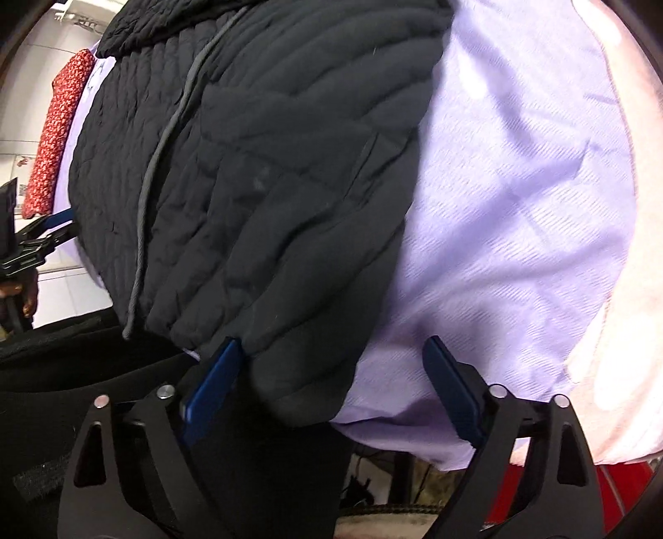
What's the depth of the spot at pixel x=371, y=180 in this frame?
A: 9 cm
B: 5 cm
A
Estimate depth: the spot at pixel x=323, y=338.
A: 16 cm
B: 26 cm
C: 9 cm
C
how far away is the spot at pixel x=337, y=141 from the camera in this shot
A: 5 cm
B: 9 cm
B
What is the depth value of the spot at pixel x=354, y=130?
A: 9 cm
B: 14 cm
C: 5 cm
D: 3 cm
A
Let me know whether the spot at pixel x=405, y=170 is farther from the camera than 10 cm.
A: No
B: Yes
A
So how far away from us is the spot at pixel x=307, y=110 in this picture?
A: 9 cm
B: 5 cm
A
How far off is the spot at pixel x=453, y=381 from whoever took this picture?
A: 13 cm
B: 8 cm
B
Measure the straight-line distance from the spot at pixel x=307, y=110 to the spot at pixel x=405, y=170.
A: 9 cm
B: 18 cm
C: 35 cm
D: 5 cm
D
